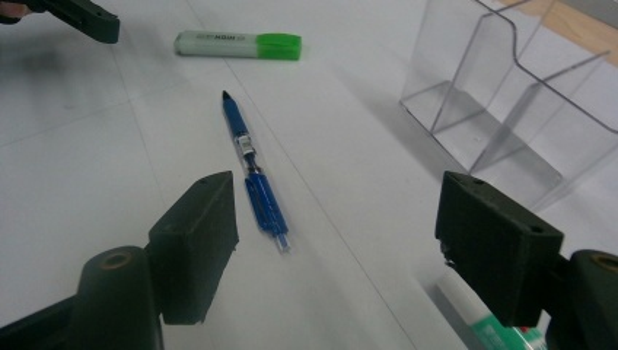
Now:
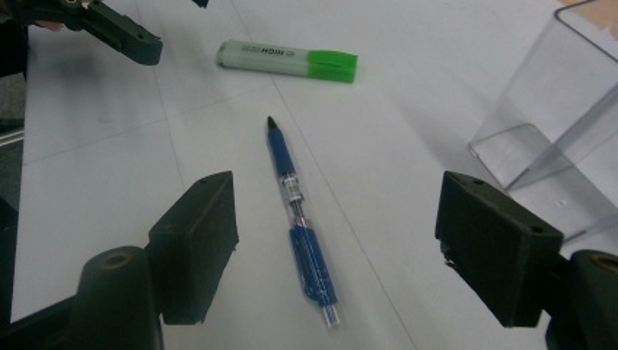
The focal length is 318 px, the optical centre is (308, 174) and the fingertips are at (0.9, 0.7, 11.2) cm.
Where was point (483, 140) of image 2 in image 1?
[411, 96]
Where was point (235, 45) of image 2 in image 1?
[190, 34]
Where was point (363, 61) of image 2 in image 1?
[307, 42]
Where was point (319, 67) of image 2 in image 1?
[268, 48]
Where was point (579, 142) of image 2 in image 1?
[470, 76]
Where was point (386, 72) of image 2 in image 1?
[328, 49]
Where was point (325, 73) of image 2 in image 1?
[273, 53]
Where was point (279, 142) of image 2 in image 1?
[232, 109]
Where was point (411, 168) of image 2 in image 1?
[352, 123]
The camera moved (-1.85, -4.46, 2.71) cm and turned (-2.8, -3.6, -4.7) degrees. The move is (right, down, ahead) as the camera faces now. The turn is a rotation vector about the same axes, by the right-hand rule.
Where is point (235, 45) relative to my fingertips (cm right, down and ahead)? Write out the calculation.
Match in image 1: (190, 34)
Lens distortion: small
Without the rotation = (190, 34) rotated by (2.8, 3.6, 4.7) degrees = (222, 10)
Disparity in y = 10 − 45 = -35 px
Pixels from centre = 10 − 174 = -164 px
Depth = (focal length × move down − pixels from centre × move ahead) ÷ disparity = (318 × (-4.46) − (-164) × 2.71) ÷ (-35) = (-1418.28 − (-444.44)) ÷ (-35) = -973.84 ÷ (-35) = 27.8 cm
Right of the camera = (x − centre x) × depth ÷ focal length = (235 − 308) × 27.8 ÷ 318 = -6.4 cm
Down from the camera = (y − centre y) × depth ÷ focal length = (45 − 174) × 27.8 ÷ 318 = -11.3 cm
From the fingertips = (right, down, depth) − fingertips = (-6.4, -11.3, 27.8) − (0.9, 0.7, 11.2) = (-7.3, -12.0, 16.6) cm
Between the fingers? no
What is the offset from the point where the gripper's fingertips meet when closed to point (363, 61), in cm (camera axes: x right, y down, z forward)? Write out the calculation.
Match in image 1: (307, 42)
Lens distortion: small
Without the rotation = (307, 42) rotated by (2.8, 3.6, 4.7) degrees = (339, 24)
Disparity in y = 24 − 61 = -37 px
Pixels from centre = 24 − 174 = -150 px
Depth = (focal length × move down − pixels from centre × move ahead) ÷ disparity = (318 × (-4.46) − (-150) × 2.71) ÷ (-37) = (-1418.28 − (-406.5)) ÷ (-37) = -1011.78 ÷ (-37) = 27.3 cm
Right of the camera = (x − centre x) × depth ÷ focal length = (363 − 308) × 27.3 ÷ 318 = 4.7 cm
Down from the camera = (y − centre y) × depth ÷ focal length = (61 − 174) × 27.3 ÷ 318 = -9.7 cm
From the fingertips = (right, down, depth) − fingertips = (4.7, -9.7, 27.3) − (0.9, 0.7, 11.2) = (3.8, -10.4, 16.1) cm
Between the fingers? no
